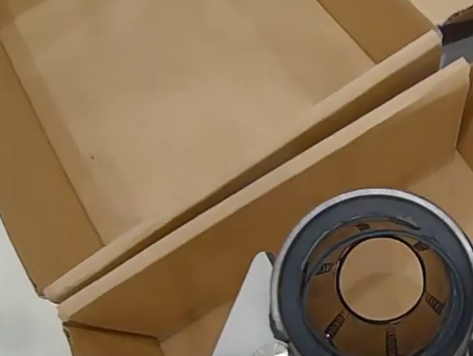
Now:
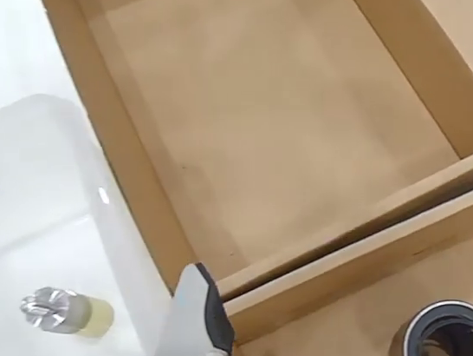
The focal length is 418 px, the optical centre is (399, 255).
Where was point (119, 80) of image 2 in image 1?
[27, 80]
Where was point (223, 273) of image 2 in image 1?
[137, 263]
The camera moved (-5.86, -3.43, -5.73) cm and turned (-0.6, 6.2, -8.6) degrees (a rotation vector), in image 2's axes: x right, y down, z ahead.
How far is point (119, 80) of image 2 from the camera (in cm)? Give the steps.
Same point in image 1: (27, 80)
Lens distortion: too large to triangulate
Depth by eye ≈ 30.8 cm
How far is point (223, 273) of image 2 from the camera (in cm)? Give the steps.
Same point in image 1: (137, 263)
Lens distortion: small
Without the rotation = (137, 263) rotated by (0.6, -6.2, 8.6) degrees = (71, 213)
Shift in x = 71 − 223 = -152 px
Pixels from centre = 71 − 399 = -328 px
Depth = (focal length × move right − pixels from centre × move ahead) / shift = (418 × (-5.86) − (-328) × (-5.73)) / (-152) = (-2449.48 − 1879.44) / (-152) = -4328.92 / (-152) = 28.5 cm
